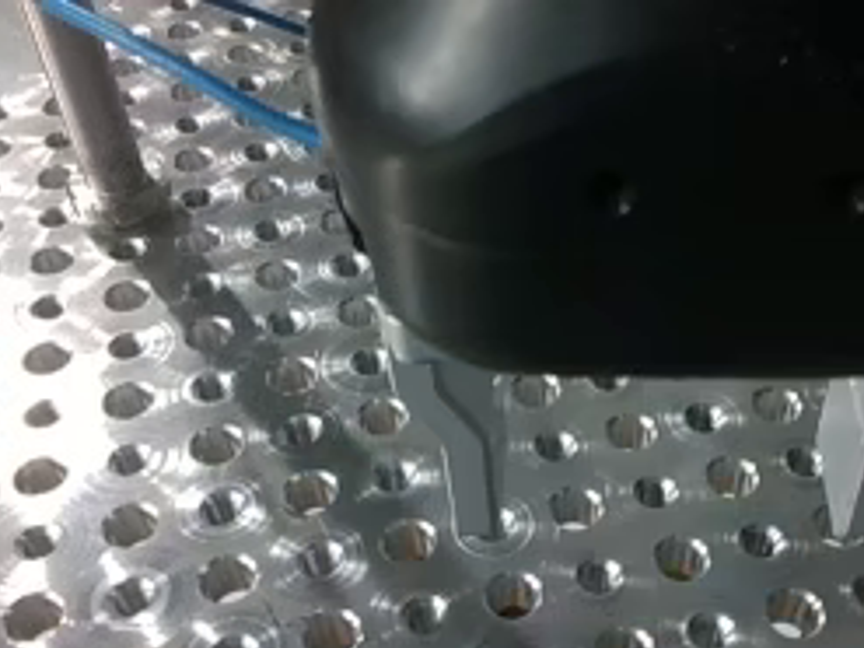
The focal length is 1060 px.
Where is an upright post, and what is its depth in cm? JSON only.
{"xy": [92, 117], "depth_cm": 20.4}
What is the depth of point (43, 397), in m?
0.191
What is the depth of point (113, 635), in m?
0.161
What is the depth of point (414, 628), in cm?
16.6
